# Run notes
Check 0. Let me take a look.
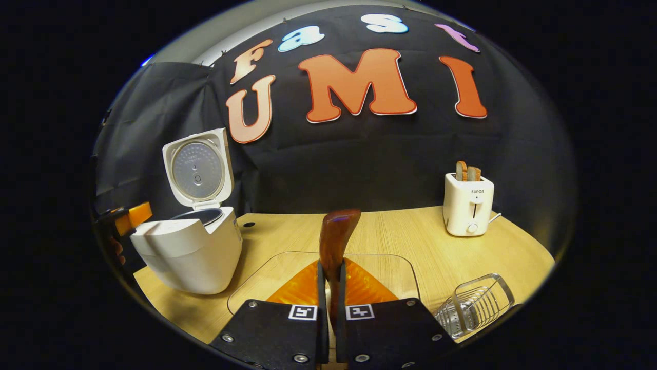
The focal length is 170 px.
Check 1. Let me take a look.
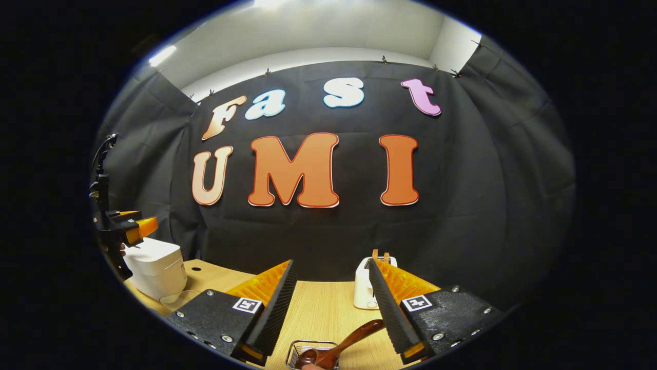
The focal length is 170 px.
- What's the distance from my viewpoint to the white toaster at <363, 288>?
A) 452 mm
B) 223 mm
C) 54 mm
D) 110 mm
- A)
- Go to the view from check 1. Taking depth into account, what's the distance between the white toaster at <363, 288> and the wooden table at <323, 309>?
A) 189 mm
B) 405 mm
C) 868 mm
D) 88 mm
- A)
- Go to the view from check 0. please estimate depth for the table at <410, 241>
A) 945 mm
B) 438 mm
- B)
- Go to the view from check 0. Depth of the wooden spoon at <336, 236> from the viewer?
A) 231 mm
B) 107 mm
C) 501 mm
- B)
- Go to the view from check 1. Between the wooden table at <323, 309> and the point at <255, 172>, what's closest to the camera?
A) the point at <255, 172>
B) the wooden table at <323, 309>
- B)
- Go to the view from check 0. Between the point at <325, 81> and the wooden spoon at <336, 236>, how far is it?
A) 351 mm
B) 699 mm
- B)
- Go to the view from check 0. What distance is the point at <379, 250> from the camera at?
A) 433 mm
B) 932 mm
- A)
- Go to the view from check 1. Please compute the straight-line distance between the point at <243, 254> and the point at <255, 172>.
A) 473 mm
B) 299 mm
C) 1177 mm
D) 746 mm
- A)
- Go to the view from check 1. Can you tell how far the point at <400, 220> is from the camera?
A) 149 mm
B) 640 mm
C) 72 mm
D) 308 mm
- B)
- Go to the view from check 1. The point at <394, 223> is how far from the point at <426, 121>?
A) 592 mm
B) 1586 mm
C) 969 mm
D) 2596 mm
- A)
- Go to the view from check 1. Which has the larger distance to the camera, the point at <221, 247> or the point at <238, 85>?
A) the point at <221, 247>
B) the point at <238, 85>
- B)
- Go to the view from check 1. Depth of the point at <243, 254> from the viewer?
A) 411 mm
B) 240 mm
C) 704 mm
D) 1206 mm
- C)
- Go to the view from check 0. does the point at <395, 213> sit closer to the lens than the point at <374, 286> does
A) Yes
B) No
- B)
